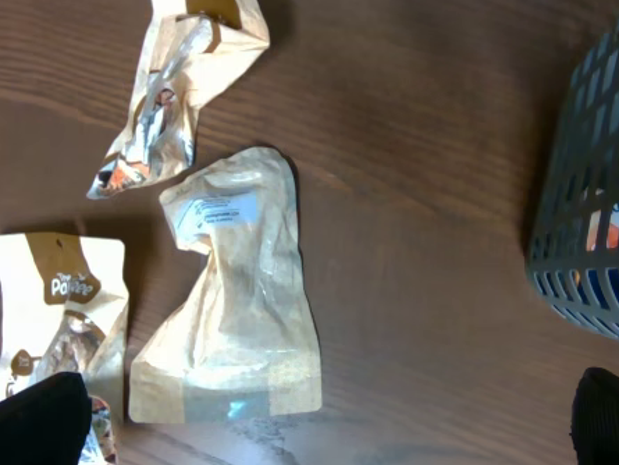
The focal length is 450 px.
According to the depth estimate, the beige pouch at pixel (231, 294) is 34.5 centimeters from the camera.
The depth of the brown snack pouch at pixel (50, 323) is 39.0 centimeters.
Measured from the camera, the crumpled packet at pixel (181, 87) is 37.8 centimeters away.
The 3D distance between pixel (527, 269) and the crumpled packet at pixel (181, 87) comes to 32.4 centimeters.
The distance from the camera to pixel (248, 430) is 37.9 centimeters.
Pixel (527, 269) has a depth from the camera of 37.0 centimeters.
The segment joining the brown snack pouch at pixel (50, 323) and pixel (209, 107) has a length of 23.8 centimeters.
